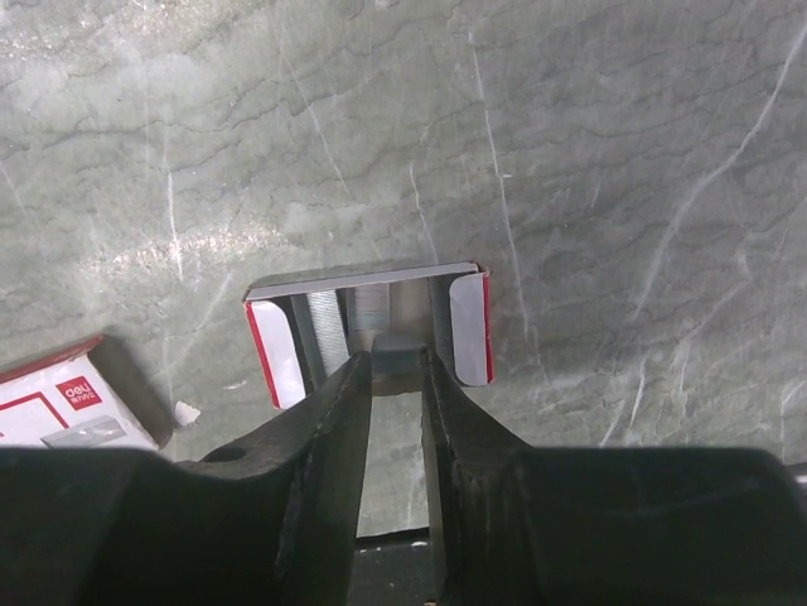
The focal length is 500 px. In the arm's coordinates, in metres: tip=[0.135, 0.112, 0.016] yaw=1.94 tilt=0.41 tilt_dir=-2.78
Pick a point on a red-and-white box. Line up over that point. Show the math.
Red-and-white box: at (57, 400)
Spot straight below the gripper: (395, 360)
Offset right in the picture ≈ -0.102 m
Offset up in the picture ≈ -0.010 m
Picture right, in the arm's axes = (cos(yaw), sin(yaw)) = (cos(1.94), sin(1.94)) = (-0.361, 0.933)
Picture up, in the arm's axes = (-sin(yaw), cos(yaw)) = (-0.933, -0.361)
Move = offset right × picture right + offset up × picture up = -0.102 × (-0.361, 0.933) + (-0.010) × (-0.933, -0.361) = (0.046, -0.092) m
New position = tip + move = (0.135, 0.112) + (0.046, -0.092) = (0.181, 0.020) m
Distance to move = √(0.046² + (-0.092)²) = 0.103 m
Lined up to begin with (within 0.02 m)? 0.103 ≥ 0.02, so no
